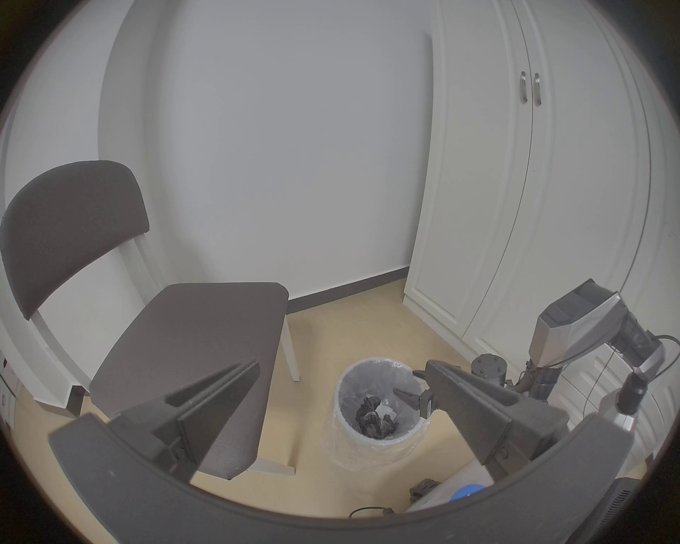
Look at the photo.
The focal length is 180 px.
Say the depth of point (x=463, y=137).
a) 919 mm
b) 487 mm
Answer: b)
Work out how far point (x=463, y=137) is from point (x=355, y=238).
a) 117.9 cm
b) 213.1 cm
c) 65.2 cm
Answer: c)
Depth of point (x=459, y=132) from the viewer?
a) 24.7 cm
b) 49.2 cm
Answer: b)
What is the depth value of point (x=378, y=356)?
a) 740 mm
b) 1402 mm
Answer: a)
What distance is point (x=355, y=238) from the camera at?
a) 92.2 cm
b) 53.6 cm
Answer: a)
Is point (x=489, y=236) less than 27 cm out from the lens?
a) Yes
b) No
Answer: b)
